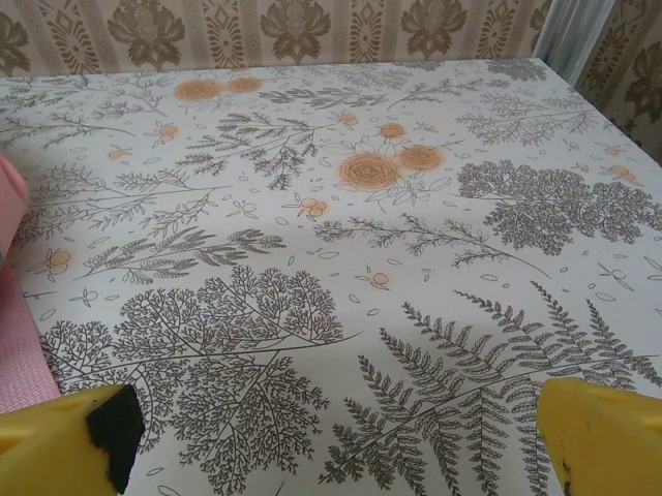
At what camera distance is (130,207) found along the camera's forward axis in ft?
0.815

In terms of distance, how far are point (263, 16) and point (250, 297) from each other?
30.8 centimetres

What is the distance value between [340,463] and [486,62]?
0.396 meters

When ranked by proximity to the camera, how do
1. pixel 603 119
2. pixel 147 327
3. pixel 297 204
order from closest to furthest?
pixel 147 327, pixel 297 204, pixel 603 119

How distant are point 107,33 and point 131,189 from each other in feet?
0.719

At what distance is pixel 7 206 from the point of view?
200 millimetres

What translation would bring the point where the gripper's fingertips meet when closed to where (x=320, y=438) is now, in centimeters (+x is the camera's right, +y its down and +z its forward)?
(-0.7, 4.1, 6.7)

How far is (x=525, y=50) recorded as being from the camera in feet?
1.464

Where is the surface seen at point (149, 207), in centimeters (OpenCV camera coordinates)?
(-11.4, -2.5, 24.9)

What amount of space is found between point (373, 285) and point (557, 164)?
0.178m

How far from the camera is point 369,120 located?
0.323 metres

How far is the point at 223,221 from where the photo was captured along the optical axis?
0.793 ft

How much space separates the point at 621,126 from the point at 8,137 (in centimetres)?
53.0

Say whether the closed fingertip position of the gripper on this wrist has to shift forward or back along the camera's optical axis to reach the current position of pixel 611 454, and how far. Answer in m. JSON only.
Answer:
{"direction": "back", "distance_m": 0.022}

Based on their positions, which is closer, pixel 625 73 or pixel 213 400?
pixel 213 400

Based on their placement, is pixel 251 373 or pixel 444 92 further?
pixel 444 92

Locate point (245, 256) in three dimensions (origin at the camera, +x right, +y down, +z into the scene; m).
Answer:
(-0.049, 0.005, 0.224)

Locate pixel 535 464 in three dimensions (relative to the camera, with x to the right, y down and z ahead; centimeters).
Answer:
(7.8, 8.4, 15.5)

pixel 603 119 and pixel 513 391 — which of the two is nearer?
pixel 513 391

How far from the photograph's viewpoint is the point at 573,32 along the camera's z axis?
0.406 metres

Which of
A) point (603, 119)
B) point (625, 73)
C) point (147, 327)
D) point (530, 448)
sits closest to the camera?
point (530, 448)

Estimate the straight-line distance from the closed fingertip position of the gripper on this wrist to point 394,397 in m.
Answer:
0.088

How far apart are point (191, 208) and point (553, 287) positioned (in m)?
0.213

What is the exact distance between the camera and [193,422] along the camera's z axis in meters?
0.163

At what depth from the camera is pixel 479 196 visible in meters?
0.263

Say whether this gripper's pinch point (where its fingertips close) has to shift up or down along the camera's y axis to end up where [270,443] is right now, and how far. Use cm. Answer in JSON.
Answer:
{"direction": "down", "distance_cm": 4.2}

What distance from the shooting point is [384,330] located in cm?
19.4
